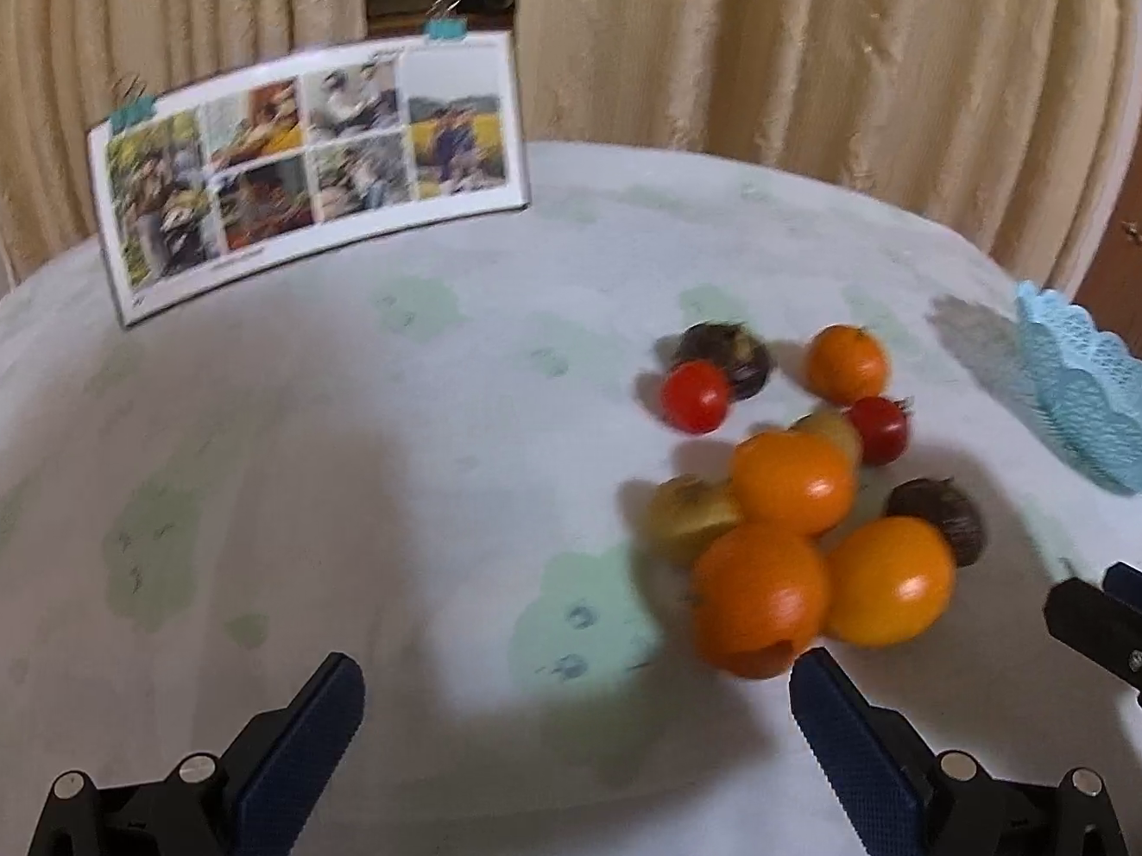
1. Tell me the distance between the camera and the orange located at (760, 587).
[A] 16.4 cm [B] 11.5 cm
[B]
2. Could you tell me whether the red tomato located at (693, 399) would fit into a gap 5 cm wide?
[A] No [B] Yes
[B]
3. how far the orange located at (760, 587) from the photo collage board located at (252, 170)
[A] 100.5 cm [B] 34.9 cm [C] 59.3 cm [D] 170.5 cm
[B]
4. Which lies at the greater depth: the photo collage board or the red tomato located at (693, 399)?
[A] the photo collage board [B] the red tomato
[A]
